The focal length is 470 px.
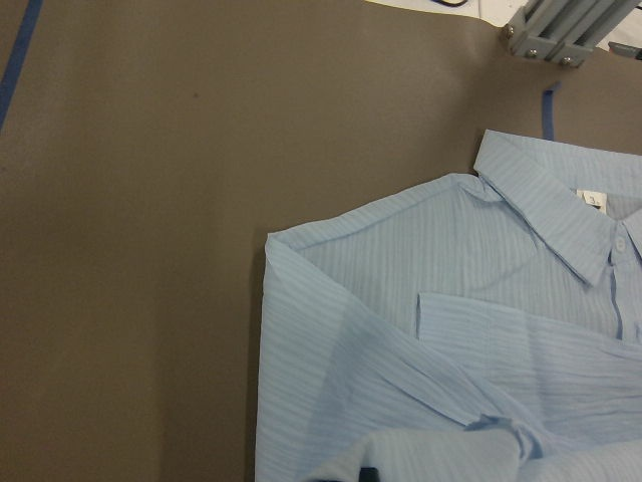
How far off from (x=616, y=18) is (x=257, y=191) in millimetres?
303

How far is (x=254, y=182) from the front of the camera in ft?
1.052

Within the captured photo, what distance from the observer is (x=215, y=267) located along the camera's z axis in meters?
0.297

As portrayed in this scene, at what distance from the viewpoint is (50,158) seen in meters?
0.300

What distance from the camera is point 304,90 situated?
351mm

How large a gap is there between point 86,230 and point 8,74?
0.126 m

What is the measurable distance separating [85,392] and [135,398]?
27 millimetres

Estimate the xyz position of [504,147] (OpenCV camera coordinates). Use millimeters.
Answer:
(141, -74, 359)

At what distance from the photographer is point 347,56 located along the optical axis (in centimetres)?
36.8

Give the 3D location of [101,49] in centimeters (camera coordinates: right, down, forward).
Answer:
(-15.6, -13.8, 33.0)

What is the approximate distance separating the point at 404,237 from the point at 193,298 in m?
0.148

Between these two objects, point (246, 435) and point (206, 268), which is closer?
point (246, 435)

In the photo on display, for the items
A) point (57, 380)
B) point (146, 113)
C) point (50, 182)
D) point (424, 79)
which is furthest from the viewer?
point (424, 79)

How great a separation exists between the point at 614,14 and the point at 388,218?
0.234 m

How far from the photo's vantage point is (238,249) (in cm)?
30.4

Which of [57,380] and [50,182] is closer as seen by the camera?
[57,380]

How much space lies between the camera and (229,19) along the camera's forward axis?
358 millimetres

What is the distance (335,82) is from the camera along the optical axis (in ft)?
1.176

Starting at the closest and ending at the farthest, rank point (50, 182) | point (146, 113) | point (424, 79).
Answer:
point (50, 182)
point (146, 113)
point (424, 79)

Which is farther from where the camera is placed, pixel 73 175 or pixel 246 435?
pixel 73 175

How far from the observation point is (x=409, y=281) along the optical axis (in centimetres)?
31.8

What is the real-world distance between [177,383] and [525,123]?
1.068 ft

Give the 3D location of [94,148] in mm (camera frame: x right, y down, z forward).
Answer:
(-149, -63, 307)
